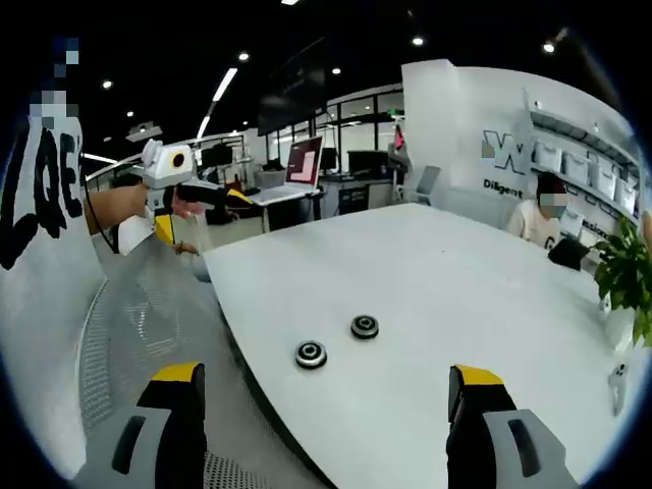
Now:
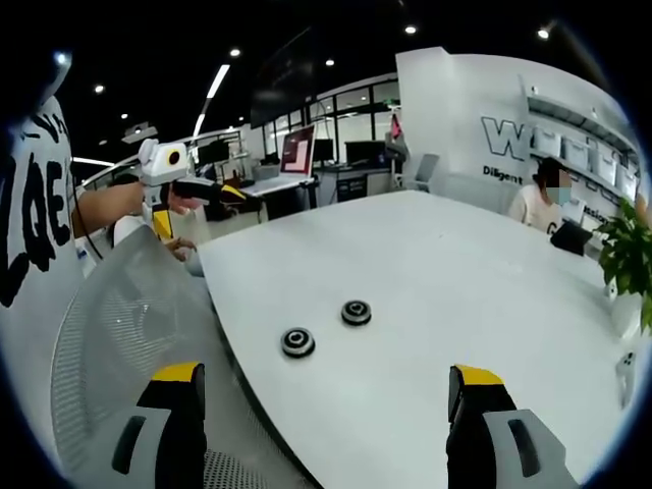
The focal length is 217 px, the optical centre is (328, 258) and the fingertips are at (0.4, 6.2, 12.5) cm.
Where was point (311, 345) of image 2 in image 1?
[323, 358]
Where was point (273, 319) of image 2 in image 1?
[283, 329]
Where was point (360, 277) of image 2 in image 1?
[365, 291]
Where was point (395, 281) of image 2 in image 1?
[400, 296]
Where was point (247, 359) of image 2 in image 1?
[260, 370]
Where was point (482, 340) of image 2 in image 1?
[482, 351]
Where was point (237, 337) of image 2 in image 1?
[250, 348]
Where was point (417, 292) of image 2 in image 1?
[421, 307]
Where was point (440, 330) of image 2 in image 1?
[443, 343]
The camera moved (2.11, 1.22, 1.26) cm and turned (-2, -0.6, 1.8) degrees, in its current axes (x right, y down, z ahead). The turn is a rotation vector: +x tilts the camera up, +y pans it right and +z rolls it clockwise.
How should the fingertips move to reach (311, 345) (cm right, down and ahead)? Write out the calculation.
Same point in image 1: (323, 358)
Lens distortion: too large to triangulate
Depth ≈ 24.8 cm
Right of the camera ≈ -2.0 cm
Down from the camera ≈ 10.6 cm
From the fingertips = (right, down, depth) - fingertips = (-2.0, 10.6, 24.8) - (0.4, 6.2, 12.5) = (-2.4, 4.4, 12.3) cm
Between the fingers? no
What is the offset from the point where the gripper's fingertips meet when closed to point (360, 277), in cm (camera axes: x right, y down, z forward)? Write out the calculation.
Same point in image 1: (365, 291)
Lens distortion: small
With the camera's turn undone = (365, 291) rotated by (2, 0.6, -1.8) degrees = (368, 282)
Shift in x = 368 - 360 = 8 px, too small to triangulate
Depth ≈ 38.5 cm
Right of the camera = (x - centre x) · depth / focal length = (360 - 328) · 38.5 / 217 = 5.7 cm
Down from the camera = (y - centre y) · depth / focal length = (277 - 258) · 38.5 / 217 = 3.4 cm
From the fingertips = (right, down, depth) - fingertips = (5.7, 3.4, 38.5) - (0.4, 6.2, 12.5) = (5.3, -2.8, 26.0) cm
Between the fingers? no
